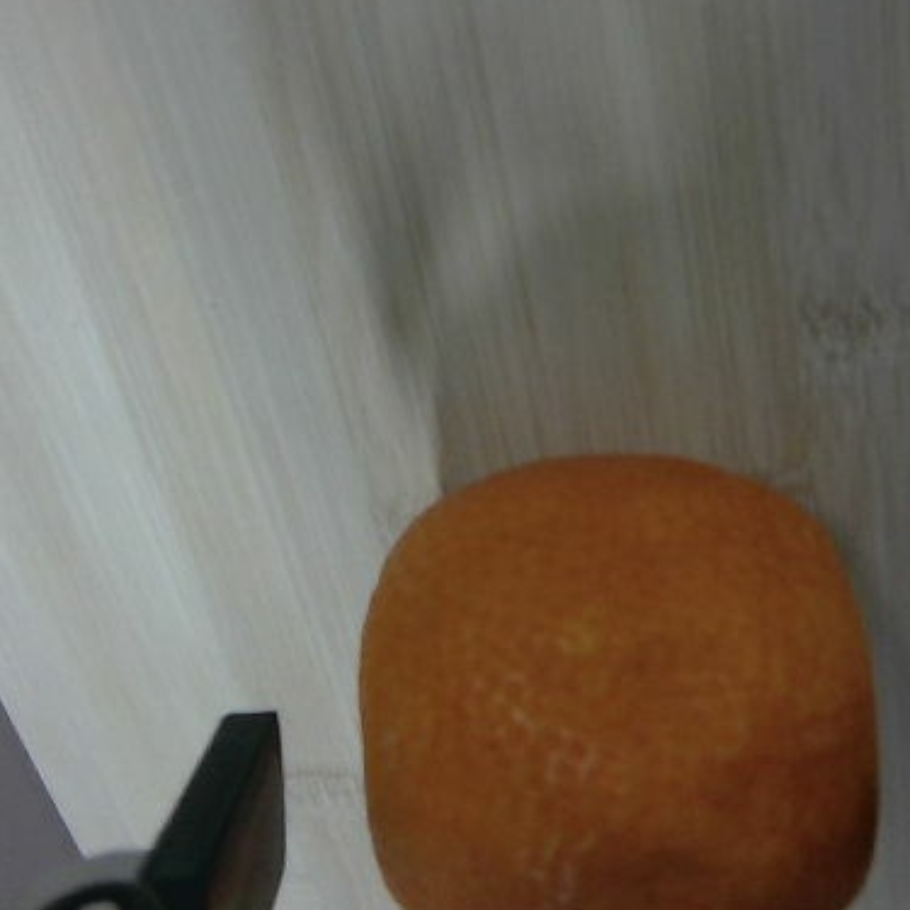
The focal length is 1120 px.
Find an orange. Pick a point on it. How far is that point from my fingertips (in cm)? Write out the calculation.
Where the fingertips would meet: pixel (598, 744), depth ≈ 16.0 cm
Orange: pixel (615, 666), depth ≈ 13.5 cm
Forward = object depth − fingertip depth = 13.5 − 16.0 = -2.5 cm
Right of the fingertips ≈ 0.0 cm
Down from the fingertips ≈ -1.9 cm
Total distance = √(forward² + right² + down²) = √((-2.5)² + 0.0² + (-1.9)²) = 3.1 cm
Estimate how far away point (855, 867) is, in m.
0.142
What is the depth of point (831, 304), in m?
0.156
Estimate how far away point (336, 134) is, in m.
0.152
